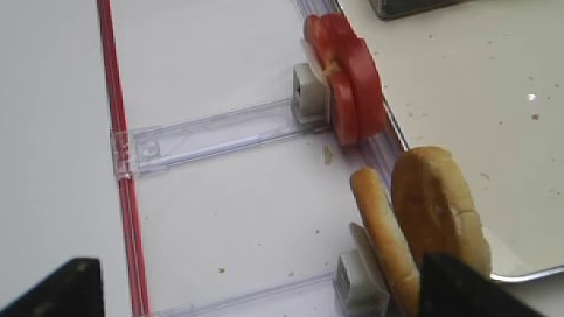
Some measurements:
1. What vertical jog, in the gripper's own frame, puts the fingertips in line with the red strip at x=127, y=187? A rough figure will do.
Down by 0.09 metres
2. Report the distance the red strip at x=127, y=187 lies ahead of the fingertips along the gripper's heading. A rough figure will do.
Approximately 0.26 metres
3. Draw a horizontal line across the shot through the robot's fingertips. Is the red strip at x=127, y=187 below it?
No
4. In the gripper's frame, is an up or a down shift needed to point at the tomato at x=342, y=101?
Down
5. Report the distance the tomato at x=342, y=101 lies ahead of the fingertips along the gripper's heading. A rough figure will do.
Approximately 0.23 metres
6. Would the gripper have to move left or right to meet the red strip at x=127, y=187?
Left
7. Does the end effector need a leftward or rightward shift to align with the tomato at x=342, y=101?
Right
